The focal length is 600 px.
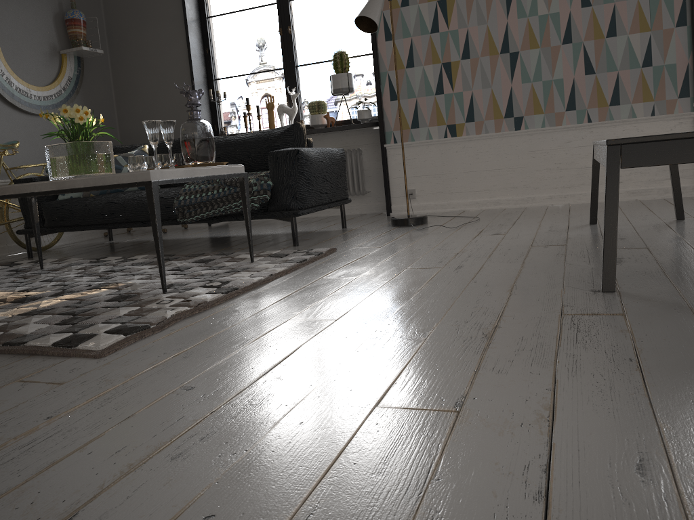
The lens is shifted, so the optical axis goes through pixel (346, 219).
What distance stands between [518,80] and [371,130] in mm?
1365

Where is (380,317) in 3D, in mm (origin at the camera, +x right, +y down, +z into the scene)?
(100, 292, 1784)

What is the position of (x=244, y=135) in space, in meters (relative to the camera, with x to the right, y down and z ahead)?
(-0.74, -0.60, 4.32)

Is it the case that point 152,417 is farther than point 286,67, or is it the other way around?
point 286,67

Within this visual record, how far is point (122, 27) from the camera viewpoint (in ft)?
19.1

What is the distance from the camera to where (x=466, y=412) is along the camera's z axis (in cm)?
107

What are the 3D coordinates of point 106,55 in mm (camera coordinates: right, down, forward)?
(-2371, -1615, 5902)

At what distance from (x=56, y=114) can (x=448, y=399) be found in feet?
8.61

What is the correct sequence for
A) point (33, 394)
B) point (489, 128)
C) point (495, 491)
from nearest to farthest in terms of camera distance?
1. point (495, 491)
2. point (33, 394)
3. point (489, 128)

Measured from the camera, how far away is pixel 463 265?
2.48m

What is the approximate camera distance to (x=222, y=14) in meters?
5.68

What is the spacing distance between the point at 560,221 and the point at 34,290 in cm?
287

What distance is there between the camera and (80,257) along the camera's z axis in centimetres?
410

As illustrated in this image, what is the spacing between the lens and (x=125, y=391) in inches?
52.6

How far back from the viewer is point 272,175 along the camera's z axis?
3.61 meters

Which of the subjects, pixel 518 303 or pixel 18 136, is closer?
pixel 518 303

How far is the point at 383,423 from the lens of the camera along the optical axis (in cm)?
105

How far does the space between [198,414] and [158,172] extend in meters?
1.40

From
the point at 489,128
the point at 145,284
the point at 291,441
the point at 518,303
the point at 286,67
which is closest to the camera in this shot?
the point at 291,441

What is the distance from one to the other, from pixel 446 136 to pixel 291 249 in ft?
6.41

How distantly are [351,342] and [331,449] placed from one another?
23.1 inches

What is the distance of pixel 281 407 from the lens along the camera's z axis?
116 centimetres

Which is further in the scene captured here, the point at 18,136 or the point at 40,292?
the point at 18,136
